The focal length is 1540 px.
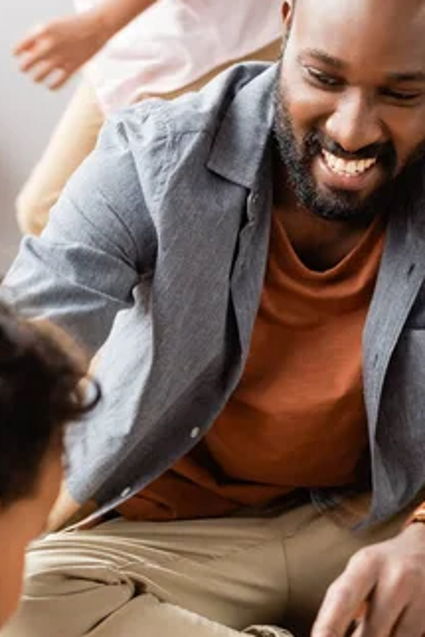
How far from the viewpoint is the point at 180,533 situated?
5.34 ft

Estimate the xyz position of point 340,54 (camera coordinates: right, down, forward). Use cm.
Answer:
(12, -25, 149)

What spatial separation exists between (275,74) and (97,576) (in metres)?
0.56

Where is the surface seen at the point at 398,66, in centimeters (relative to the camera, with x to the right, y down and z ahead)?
(18, -24, 150)

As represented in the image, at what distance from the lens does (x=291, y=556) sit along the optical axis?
1.64 meters

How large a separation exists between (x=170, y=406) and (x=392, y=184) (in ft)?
1.06

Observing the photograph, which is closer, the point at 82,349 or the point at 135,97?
the point at 82,349

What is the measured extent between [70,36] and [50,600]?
0.92 m

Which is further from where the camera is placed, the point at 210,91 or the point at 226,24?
the point at 226,24

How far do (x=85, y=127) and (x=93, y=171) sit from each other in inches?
35.8

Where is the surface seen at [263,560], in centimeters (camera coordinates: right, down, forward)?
(5, 26, 163)

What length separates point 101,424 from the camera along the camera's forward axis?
1.57 metres

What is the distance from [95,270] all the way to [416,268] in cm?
34

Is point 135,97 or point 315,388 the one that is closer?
point 315,388

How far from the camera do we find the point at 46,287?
148cm

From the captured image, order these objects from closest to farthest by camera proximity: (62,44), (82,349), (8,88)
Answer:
(82,349) < (62,44) < (8,88)

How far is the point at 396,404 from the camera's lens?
1606 millimetres

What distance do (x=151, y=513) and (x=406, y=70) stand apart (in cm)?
54

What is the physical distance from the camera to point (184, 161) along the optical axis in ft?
5.10

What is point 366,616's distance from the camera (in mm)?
1126

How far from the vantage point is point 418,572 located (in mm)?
1153

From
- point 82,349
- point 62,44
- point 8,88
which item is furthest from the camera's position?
point 8,88

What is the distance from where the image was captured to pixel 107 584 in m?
1.49
